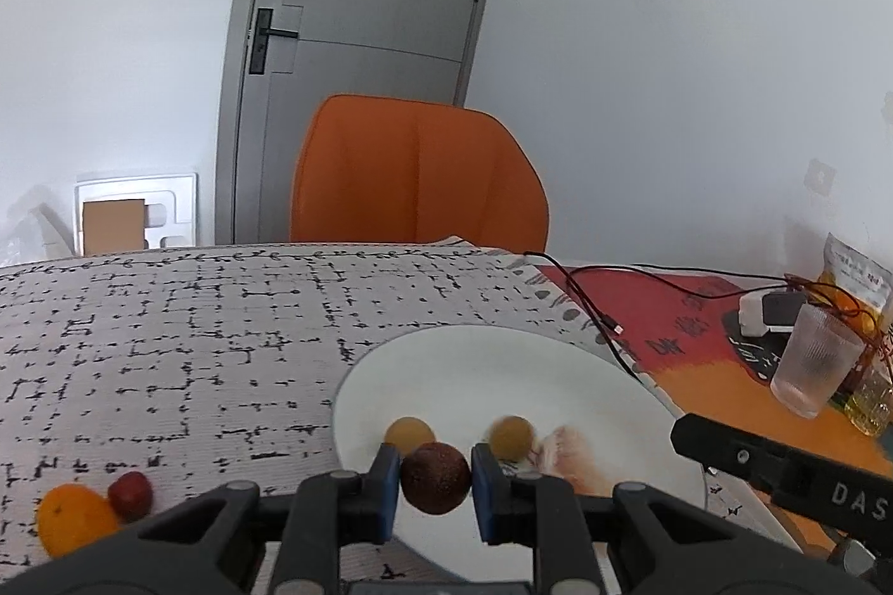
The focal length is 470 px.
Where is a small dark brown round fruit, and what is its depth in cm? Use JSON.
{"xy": [433, 473], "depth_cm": 13.3}
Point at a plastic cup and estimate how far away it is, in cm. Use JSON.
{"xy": [821, 352], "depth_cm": 35.3}
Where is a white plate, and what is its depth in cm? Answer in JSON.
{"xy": [458, 378], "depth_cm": 29.6}
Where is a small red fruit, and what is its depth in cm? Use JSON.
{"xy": [130, 495], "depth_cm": 17.3}
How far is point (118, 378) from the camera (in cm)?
24.9
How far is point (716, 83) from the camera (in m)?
0.710
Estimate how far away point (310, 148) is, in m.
0.622
